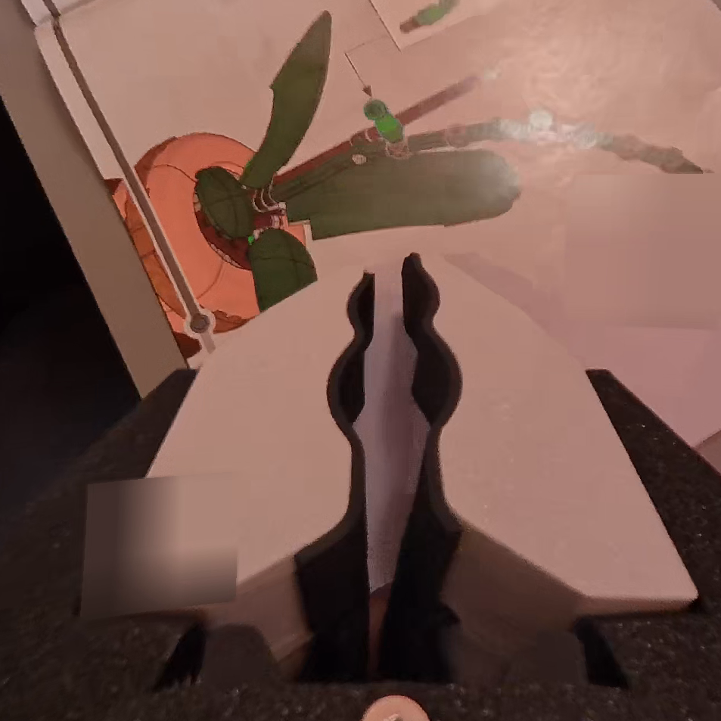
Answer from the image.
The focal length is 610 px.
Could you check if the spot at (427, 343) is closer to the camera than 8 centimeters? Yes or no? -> no
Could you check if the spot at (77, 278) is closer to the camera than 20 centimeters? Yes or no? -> no
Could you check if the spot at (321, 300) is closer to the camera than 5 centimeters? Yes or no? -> no
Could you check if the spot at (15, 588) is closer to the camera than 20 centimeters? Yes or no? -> yes
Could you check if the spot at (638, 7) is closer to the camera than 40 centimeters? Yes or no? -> yes
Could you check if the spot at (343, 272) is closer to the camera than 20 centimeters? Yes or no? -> yes
